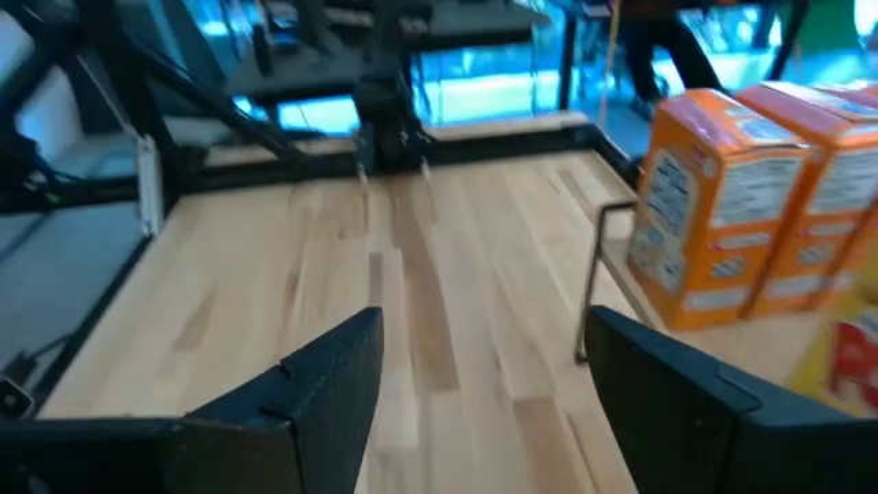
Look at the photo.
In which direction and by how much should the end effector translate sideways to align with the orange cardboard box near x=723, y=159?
117 millimeters to the right

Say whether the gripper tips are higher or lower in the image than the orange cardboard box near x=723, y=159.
lower

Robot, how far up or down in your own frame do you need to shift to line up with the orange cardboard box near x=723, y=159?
22 millimeters up

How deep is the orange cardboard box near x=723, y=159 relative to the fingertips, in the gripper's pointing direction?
110 millimeters

